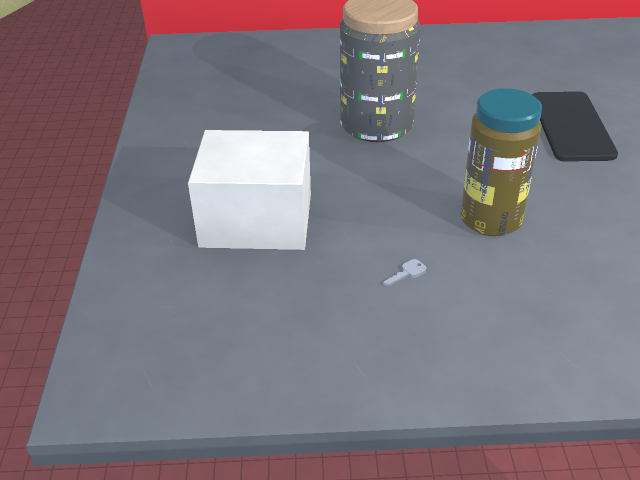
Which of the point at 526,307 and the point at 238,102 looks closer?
the point at 526,307

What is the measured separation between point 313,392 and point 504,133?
27.9 centimetres

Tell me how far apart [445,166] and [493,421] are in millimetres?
338

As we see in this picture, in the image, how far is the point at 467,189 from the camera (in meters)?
0.726

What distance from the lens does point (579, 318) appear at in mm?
656

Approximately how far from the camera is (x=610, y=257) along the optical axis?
2.347ft

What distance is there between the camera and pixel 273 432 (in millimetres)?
574

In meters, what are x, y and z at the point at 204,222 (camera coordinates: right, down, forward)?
(-0.109, -0.016, 0.716)

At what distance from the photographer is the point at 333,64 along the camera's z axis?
1.023 m

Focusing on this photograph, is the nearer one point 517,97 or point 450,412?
point 450,412

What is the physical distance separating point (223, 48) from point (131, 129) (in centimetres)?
22.8

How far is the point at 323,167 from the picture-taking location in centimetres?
83.8

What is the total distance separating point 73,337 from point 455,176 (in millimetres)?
424

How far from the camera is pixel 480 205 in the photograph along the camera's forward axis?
0.718 metres

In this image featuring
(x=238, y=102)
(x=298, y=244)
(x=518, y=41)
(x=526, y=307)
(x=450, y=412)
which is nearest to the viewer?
(x=450, y=412)

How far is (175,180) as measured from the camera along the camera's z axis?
0.825 meters

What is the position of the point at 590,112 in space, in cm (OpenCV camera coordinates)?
(32.0, -15.1, 89.9)
